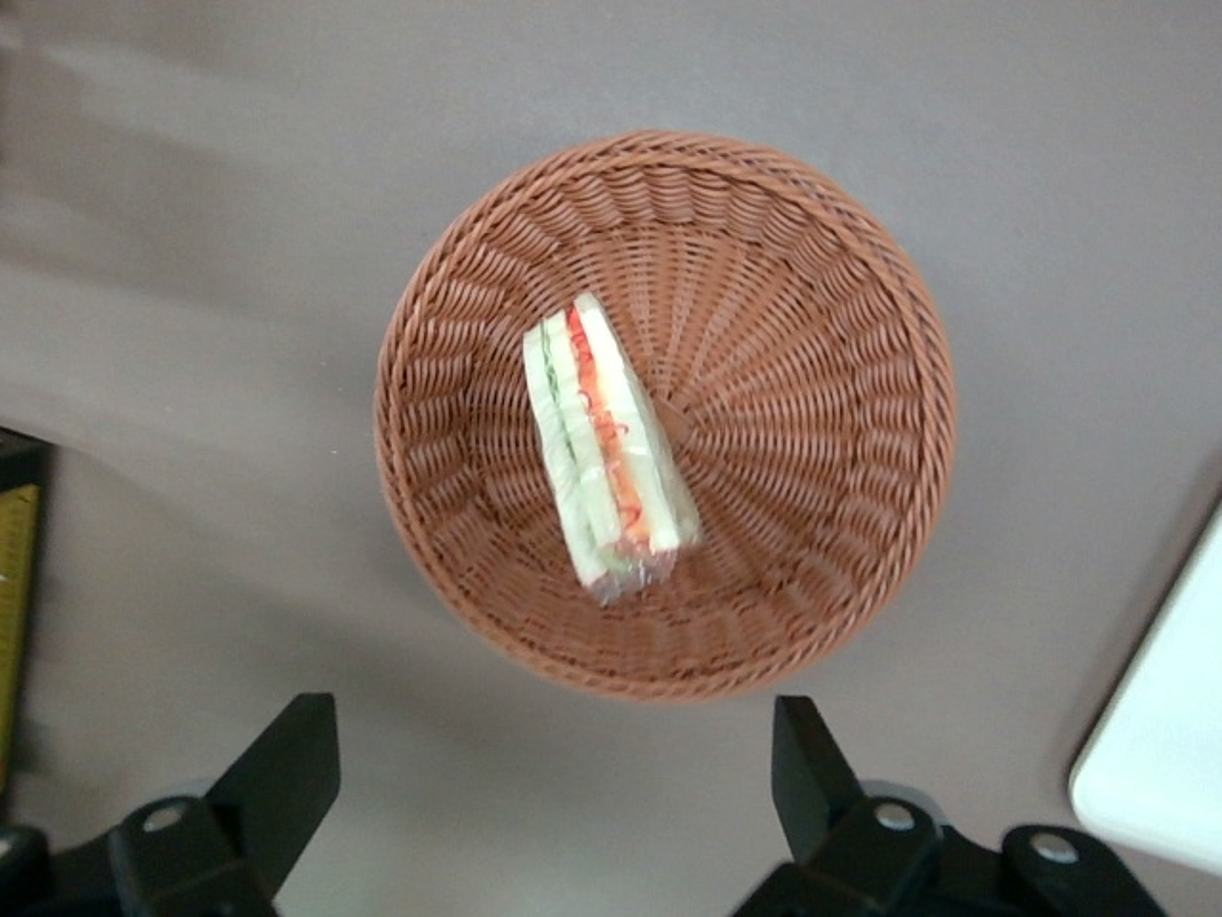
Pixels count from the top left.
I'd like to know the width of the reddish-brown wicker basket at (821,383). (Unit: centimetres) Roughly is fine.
29
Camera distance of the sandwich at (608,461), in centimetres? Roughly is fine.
33
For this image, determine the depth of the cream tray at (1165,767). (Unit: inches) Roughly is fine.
18
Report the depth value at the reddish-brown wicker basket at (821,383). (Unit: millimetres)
399
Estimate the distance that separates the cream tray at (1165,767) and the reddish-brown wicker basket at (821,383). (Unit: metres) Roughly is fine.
0.33
